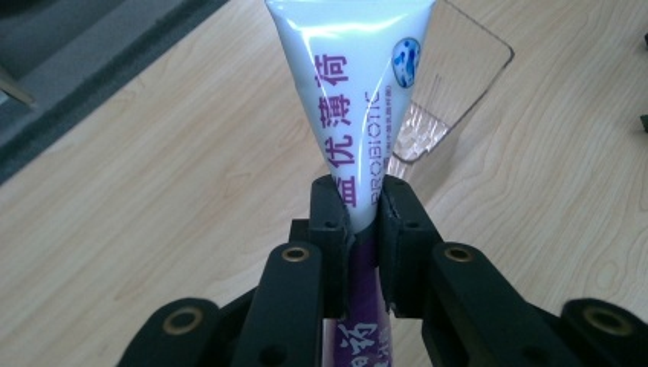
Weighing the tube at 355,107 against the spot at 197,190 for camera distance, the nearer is the tube at 355,107.
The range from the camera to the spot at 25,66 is 121.3cm.
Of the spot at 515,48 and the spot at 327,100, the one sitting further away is the spot at 515,48.
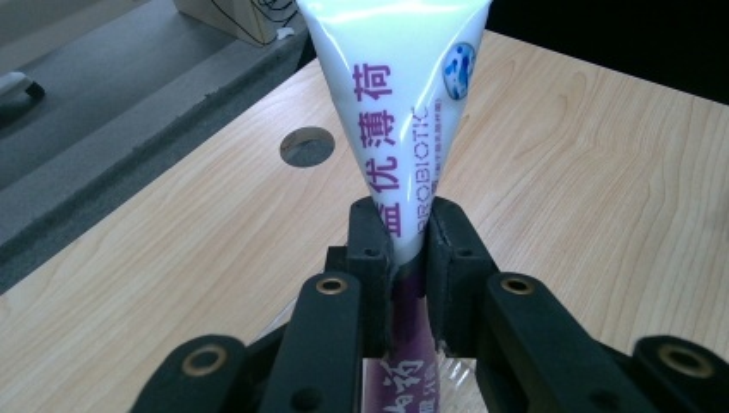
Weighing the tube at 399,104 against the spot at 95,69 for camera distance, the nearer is the tube at 399,104.
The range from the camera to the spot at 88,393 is 22.6cm.
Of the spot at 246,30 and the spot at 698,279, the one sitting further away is the spot at 246,30.
